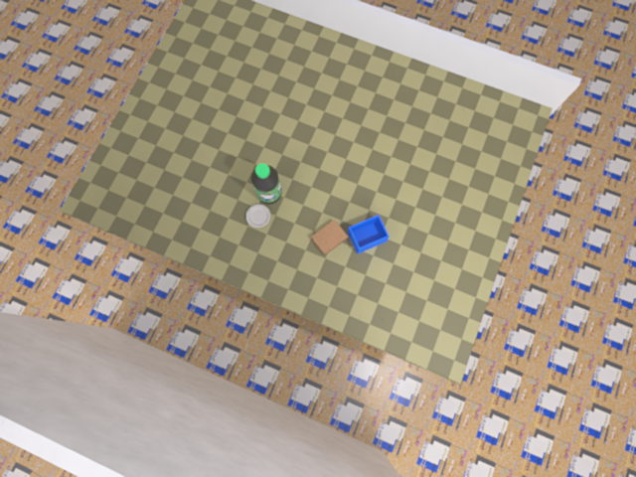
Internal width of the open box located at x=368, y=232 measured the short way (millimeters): 51mm
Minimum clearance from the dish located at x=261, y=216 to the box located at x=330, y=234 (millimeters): 111mm
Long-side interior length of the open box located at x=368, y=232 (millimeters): 72mm
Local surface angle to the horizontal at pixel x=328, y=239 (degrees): 0 deg
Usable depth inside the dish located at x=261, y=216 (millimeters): 8mm
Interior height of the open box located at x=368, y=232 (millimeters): 46mm
